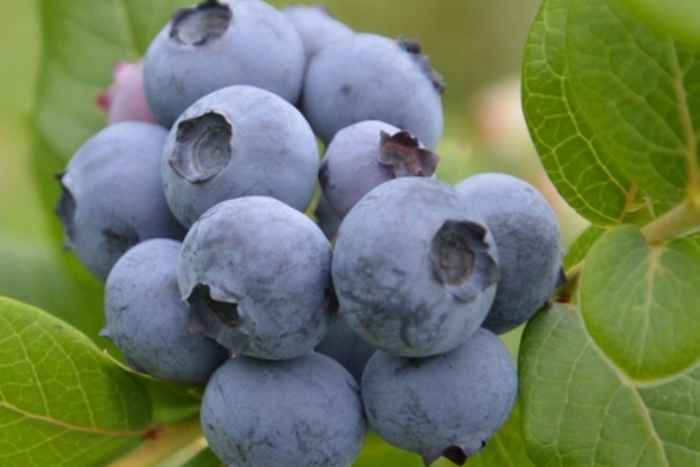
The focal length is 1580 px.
The real-world width of the blueberry at [414, 267] is close to 15 mm.
The cluster of blueberry at [282, 269] measures 36 mm across.
